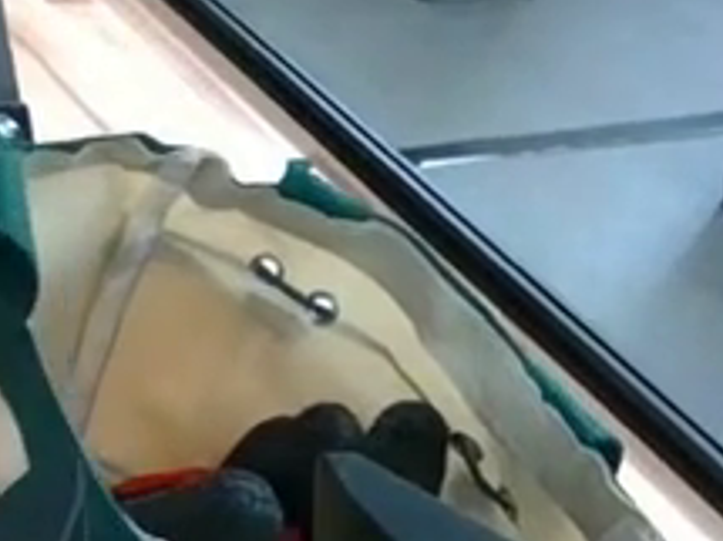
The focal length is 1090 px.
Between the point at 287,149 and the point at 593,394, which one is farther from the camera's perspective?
the point at 287,149

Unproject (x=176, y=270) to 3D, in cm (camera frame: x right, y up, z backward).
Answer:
(-5.4, 0.0, -31.9)

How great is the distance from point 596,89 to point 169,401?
3.253 m

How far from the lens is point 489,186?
106.56 inches

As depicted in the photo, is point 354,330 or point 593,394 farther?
point 593,394

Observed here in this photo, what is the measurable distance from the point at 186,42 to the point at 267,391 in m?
0.438

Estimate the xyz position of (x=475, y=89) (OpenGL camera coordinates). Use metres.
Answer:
(0.288, 0.487, -3.130)

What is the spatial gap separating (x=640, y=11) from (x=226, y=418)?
13.391 ft

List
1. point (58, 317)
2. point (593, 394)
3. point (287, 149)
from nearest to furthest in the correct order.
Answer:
point (58, 317), point (593, 394), point (287, 149)

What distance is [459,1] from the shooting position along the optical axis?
11.916 feet

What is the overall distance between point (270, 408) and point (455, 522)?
9.00 inches

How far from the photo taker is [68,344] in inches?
12.26

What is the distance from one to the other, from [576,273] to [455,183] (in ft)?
1.122

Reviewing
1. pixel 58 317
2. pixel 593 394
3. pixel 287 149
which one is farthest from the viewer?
pixel 287 149

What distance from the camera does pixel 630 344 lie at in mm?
2405

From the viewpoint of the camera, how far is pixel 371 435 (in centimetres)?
30.1

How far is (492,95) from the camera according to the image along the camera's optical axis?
312.8 cm

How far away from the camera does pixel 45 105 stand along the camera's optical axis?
0.579 metres

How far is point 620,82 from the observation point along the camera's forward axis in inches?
140.34

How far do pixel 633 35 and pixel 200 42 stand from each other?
3434 millimetres

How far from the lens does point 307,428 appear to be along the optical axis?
0.959 feet

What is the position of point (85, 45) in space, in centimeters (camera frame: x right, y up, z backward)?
(-16.5, 13.6, -64.9)
